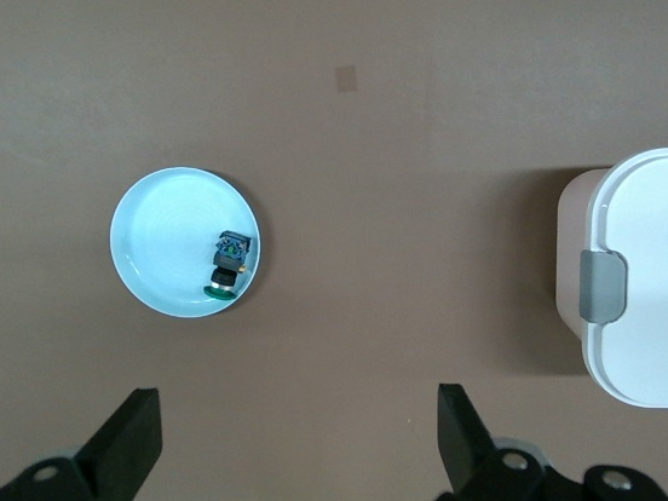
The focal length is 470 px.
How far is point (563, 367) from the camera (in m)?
0.57
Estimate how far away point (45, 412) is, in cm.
62.2
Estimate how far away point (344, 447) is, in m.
0.60
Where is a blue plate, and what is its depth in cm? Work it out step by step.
Position in the image: (171, 218)
Endpoints: (110, 242), (259, 242)
Size in pixels = 259 − 110 = 149 px
Real size ≈ 18.4 cm
Distance = focal length × real size / size in pixels = 470 × 18.4 / 149 = 58.0 cm
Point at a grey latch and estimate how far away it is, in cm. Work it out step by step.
Position in the image: (603, 269)
Endpoints: (603, 252), (603, 323)
Size in pixels = 323 − 252 = 71 px
Real size ≈ 6.4 cm
Distance = focal length × real size / size in pixels = 470 × 6.4 / 71 = 42.4 cm
